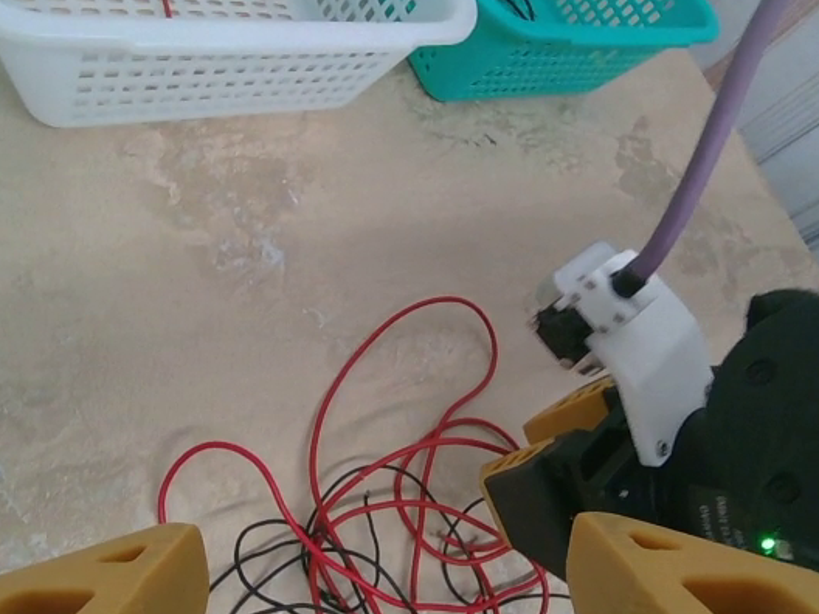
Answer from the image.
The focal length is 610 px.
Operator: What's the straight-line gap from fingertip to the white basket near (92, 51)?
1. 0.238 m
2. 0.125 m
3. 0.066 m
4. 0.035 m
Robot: 1.
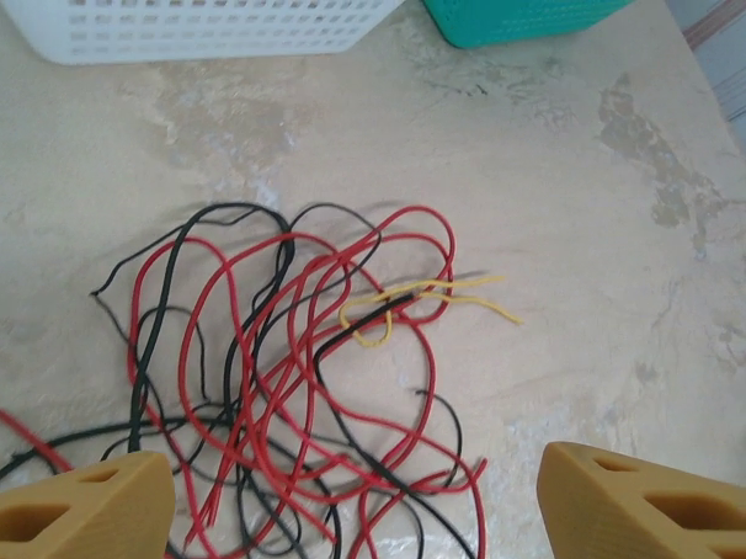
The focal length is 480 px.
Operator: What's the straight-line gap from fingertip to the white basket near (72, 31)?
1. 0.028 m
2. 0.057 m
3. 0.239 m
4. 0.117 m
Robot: 3.
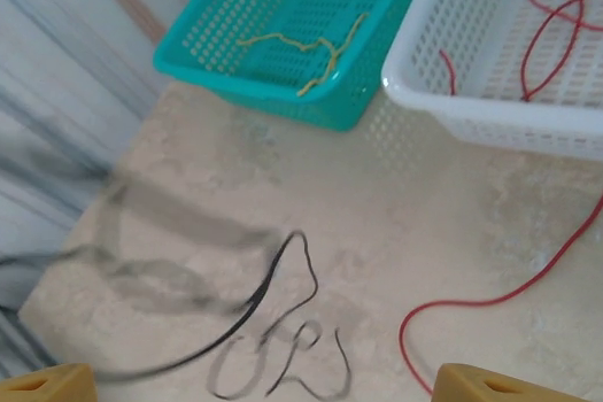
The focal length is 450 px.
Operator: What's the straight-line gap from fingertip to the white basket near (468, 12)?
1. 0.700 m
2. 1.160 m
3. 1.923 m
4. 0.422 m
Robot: 4.
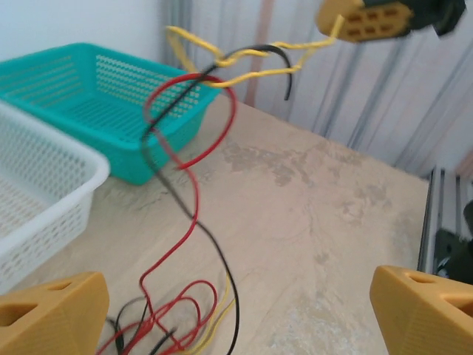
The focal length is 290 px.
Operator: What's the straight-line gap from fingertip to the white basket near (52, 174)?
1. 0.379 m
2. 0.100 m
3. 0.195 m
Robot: 1.
